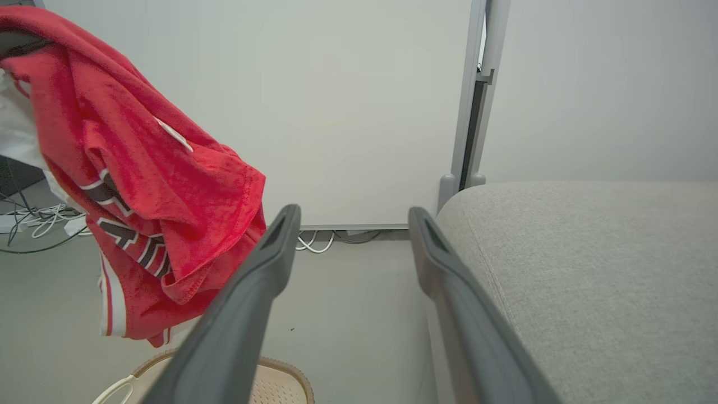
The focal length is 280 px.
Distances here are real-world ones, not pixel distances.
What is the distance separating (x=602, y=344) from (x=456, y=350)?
236 mm

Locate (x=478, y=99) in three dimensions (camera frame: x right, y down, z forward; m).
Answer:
(0.290, -0.242, 0.645)

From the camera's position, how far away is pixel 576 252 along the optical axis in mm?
286

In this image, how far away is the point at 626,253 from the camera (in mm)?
272

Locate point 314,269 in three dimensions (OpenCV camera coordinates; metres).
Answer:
(-0.118, 0.197, 0.793)

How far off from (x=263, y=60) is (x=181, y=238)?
0.562 m

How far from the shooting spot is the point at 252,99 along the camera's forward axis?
2.183ft

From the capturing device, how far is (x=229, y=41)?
60.4 centimetres

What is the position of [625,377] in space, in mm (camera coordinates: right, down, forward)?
(192, 126, 183)

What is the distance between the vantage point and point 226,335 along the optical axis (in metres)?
0.061

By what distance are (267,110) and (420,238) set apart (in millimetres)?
680

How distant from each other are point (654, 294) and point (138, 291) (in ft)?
1.431

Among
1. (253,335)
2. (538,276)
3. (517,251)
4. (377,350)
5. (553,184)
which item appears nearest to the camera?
(253,335)

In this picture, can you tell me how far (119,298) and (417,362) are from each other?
20.78 inches

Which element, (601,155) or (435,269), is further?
(601,155)

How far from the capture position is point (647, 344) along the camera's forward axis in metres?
0.195

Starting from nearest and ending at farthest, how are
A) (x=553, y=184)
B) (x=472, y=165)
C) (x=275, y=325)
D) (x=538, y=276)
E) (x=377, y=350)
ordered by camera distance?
(x=538, y=276) < (x=553, y=184) < (x=377, y=350) < (x=275, y=325) < (x=472, y=165)

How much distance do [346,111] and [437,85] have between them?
0.220 m

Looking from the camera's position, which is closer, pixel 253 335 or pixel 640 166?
pixel 253 335

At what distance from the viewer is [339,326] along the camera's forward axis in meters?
0.633

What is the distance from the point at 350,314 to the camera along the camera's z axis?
661mm

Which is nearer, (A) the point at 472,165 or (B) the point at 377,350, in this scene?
(B) the point at 377,350

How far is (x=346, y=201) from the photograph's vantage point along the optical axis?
0.796 metres
